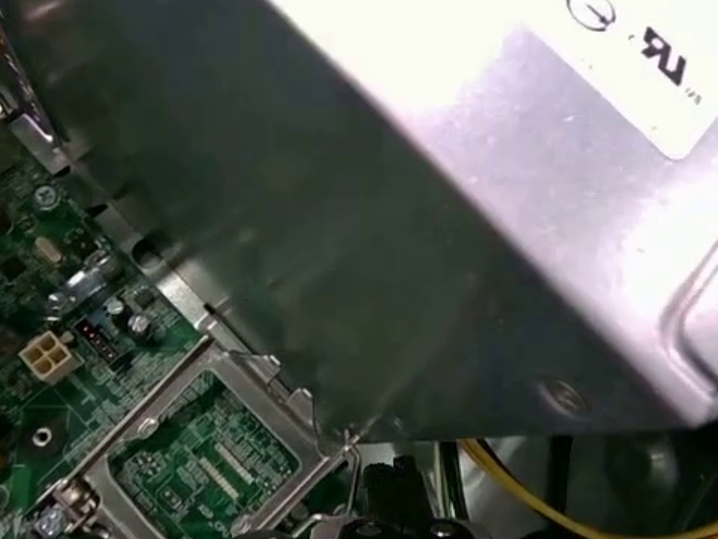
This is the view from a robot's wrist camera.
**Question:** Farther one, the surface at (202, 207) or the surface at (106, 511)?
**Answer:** The surface at (106, 511).

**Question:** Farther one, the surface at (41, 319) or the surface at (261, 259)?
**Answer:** The surface at (41, 319).

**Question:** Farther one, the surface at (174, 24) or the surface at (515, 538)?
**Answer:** The surface at (515, 538).

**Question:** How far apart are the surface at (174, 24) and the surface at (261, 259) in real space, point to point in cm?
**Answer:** ~5.0 cm.

